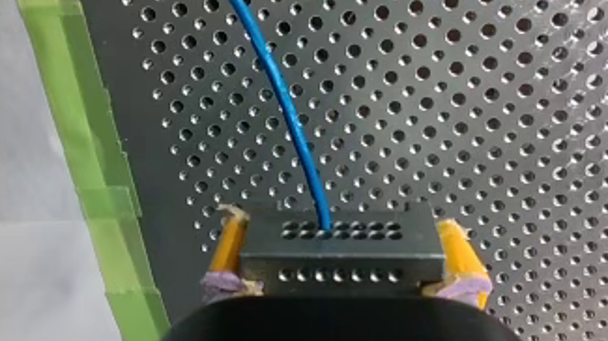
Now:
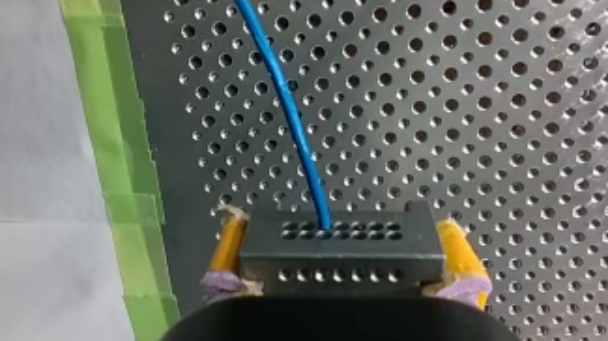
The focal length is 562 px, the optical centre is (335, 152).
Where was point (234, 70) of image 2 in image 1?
[199, 51]
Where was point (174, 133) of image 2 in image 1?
[144, 122]
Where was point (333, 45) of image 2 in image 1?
[298, 19]
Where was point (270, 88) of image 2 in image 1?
[238, 69]
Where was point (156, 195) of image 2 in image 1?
[129, 187]
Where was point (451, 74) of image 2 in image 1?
[420, 40]
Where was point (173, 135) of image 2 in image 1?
[142, 125]
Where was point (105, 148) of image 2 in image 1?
[74, 142]
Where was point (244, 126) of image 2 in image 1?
[214, 109]
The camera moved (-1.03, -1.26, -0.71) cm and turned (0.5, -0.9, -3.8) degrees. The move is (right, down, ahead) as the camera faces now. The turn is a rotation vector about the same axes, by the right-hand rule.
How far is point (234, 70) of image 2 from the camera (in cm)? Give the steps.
In image 1: (199, 51)
Lens distortion: small
With the camera's turn undone = (199, 51) rotated by (-0.5, 0.9, 3.8) degrees = (215, 48)
Shift in y = 48 - 70 = -22 px
Pixels from centre = 48 - 152 = -104 px
Depth = (focal length * move down - pixels from centre * move ahead) / shift = (562 * (-1.26) - (-104) * (-0.71)) / (-22) = (-708.12 - 73.84) / (-22) = -781.96 / (-22) = 35.5 cm
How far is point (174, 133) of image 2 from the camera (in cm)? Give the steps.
In image 1: (144, 122)
Lens distortion: small
With the camera's turn undone = (144, 122) rotated by (-0.5, 0.9, 3.8) degrees = (156, 115)
Shift in x = 156 - 174 = -18 px
Pixels from centre = 156 - 335 = -179 px
Depth = (focal length * move right - pixels from centre * move ahead) / shift = (562 * (-1.03) - (-179) * (-0.71)) / (-18) = (-578.86 - 127.09) / (-18) = -705.95 / (-18) = 39.2 cm
